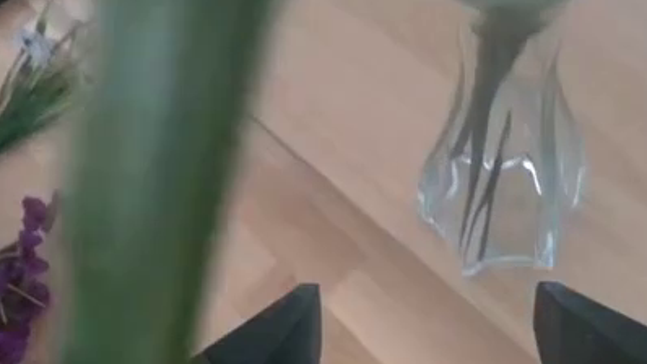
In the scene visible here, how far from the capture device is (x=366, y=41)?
279mm

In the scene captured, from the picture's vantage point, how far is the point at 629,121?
0.710ft

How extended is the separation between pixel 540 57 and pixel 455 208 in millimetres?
91

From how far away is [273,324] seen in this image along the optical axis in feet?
0.265

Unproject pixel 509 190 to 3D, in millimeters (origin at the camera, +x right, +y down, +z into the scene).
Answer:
(79, 4, 214)

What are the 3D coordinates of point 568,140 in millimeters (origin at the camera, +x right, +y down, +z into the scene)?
(107, -18, 219)

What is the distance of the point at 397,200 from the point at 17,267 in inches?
13.09

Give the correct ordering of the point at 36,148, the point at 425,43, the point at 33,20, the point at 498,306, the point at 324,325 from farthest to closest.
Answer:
1. the point at 33,20
2. the point at 36,148
3. the point at 324,325
4. the point at 425,43
5. the point at 498,306

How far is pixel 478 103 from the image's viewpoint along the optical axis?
0.788 feet

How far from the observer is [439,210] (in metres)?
0.218

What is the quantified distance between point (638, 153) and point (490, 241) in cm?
7.5

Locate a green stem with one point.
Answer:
(158,205)

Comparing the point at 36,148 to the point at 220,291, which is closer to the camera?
the point at 220,291

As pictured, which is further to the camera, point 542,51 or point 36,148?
point 36,148

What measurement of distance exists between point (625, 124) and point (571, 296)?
0.161m

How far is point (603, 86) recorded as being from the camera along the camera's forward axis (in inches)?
8.99

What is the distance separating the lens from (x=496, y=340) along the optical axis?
32.1 cm

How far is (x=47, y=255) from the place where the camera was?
443 millimetres
